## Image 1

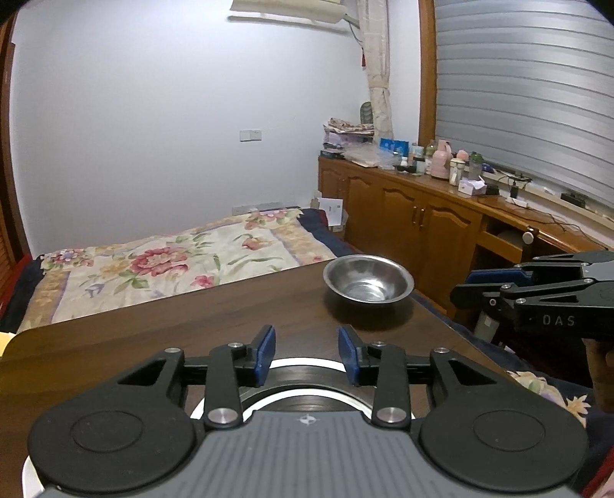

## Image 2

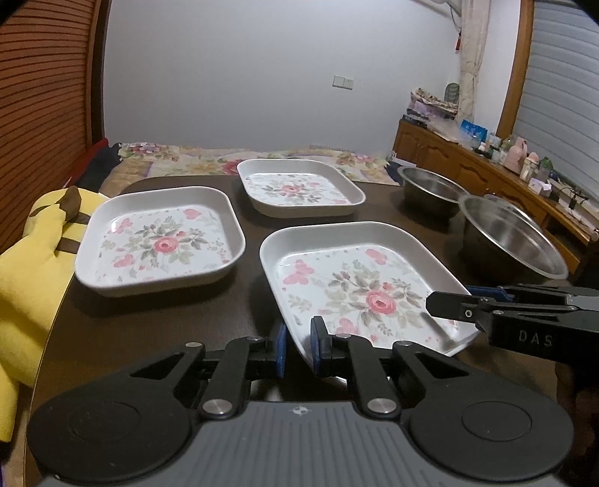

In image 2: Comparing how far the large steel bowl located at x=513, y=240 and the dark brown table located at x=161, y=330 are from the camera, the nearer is the dark brown table.
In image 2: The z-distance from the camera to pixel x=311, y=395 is 152 millimeters.
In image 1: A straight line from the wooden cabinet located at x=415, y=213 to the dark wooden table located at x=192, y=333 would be 1412 millimeters long.
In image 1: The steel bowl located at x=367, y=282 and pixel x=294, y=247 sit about 789 millimeters from each other.
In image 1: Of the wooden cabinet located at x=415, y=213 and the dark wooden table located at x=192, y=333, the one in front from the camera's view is the dark wooden table.
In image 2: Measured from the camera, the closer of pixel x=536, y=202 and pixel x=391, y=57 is pixel x=536, y=202.
